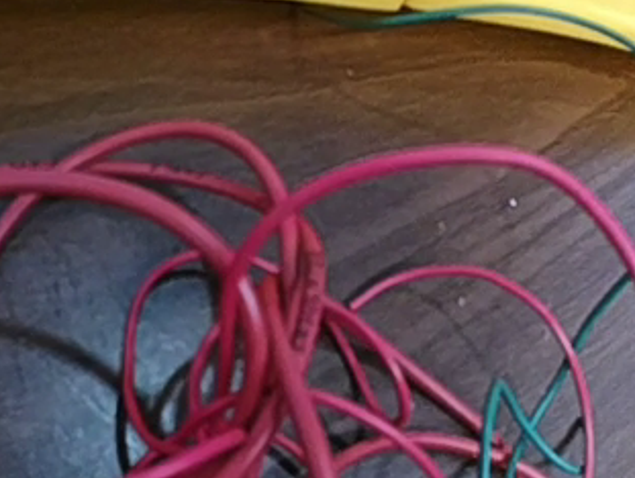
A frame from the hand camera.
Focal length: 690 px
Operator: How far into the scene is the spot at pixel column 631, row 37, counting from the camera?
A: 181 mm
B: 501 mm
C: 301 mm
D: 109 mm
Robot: A
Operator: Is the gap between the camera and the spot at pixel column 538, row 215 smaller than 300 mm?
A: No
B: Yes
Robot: B
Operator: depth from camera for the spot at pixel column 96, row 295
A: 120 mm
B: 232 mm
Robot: A
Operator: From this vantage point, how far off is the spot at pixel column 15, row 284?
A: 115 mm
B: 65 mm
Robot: A
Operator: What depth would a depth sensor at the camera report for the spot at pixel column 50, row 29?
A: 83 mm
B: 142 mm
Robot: B
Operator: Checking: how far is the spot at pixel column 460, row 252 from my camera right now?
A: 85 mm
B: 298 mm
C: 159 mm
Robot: C
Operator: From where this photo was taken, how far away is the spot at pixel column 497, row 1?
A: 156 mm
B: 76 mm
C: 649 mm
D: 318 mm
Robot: A
